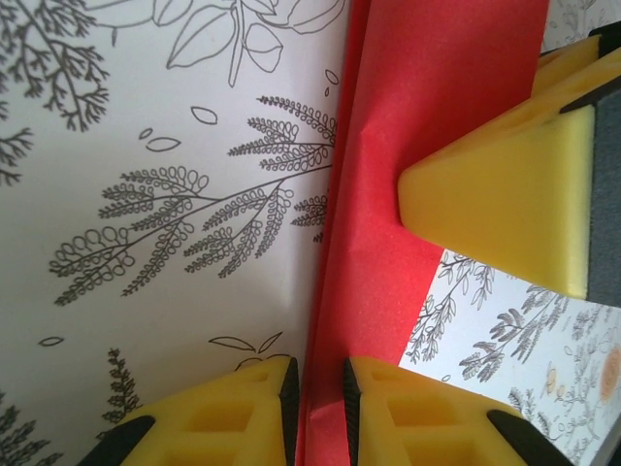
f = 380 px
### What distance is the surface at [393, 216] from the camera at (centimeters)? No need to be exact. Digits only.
9

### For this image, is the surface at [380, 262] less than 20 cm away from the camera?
Yes

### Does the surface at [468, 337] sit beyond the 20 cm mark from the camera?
No

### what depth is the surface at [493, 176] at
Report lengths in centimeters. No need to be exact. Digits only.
7

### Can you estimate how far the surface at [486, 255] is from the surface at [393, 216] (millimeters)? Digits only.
24

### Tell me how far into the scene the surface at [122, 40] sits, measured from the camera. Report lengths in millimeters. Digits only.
65

